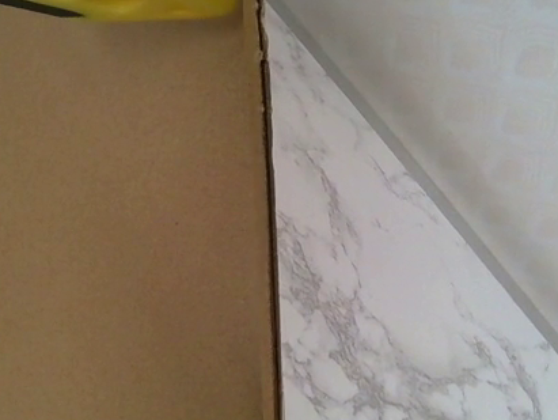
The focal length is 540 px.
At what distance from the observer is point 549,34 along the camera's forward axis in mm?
363

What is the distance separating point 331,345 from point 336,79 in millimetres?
222

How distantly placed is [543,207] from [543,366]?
141mm

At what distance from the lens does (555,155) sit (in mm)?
408

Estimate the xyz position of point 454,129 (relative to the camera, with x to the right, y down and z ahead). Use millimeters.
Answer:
(145, -66, 451)

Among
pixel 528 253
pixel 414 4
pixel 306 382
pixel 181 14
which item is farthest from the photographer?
pixel 528 253

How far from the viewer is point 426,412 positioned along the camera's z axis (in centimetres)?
38.3

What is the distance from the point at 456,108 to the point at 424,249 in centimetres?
11.6

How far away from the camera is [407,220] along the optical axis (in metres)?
0.44

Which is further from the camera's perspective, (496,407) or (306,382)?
(496,407)

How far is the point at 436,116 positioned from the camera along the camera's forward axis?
454 mm

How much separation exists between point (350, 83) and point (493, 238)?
0.617ft

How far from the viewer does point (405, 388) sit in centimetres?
38.1

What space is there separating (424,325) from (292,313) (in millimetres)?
117

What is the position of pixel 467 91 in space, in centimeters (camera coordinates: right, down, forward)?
(14.6, -9.1, 42.3)

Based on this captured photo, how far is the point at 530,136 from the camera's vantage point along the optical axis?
1.352 ft

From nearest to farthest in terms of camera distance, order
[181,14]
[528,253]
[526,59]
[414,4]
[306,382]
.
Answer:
[181,14], [306,382], [526,59], [414,4], [528,253]

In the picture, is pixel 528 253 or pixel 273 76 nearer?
pixel 273 76

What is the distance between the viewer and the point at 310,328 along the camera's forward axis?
361mm

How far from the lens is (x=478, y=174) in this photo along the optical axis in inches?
18.20

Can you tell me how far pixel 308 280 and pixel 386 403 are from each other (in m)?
0.10

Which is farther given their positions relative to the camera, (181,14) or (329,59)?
(329,59)

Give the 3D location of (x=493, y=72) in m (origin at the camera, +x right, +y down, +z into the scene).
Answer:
(0.157, -0.100, 0.402)
